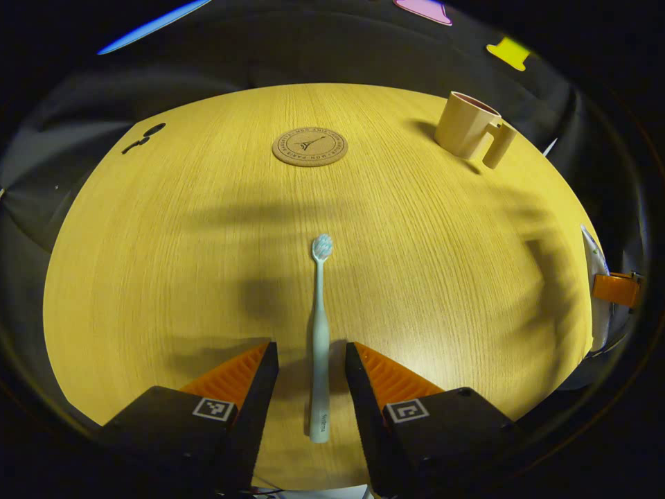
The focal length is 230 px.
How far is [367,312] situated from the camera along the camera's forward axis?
153 mm

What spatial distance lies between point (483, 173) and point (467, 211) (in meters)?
0.112

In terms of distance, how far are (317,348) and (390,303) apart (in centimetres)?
6.4

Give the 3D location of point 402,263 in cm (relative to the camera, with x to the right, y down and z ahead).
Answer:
(5.7, 1.3, 17.4)

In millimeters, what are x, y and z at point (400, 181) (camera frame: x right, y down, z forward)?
(73, -82, 219)

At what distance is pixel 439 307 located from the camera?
15.7cm

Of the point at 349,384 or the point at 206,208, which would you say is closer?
the point at 349,384

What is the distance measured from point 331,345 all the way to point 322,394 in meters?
0.040

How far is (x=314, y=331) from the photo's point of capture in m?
0.141

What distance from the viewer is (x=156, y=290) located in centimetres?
14.3

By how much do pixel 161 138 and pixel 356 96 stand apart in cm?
37.1

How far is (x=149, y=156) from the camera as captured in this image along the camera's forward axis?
22.8cm

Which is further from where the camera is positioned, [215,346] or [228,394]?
[215,346]

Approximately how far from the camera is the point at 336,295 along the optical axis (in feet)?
0.517

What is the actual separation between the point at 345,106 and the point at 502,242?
331 mm

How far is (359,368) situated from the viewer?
0.106m

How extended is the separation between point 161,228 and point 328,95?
0.388 metres

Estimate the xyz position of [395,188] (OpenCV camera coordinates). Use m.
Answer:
(0.065, -0.070, 0.213)

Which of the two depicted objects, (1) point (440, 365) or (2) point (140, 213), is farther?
(2) point (140, 213)

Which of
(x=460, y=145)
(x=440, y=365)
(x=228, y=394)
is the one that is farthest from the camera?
(x=460, y=145)

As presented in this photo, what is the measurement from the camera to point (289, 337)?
0.140m

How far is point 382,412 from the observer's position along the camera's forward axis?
0.067 m

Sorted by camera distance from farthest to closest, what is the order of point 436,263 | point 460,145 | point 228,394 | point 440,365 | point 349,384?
point 460,145
point 436,263
point 440,365
point 349,384
point 228,394
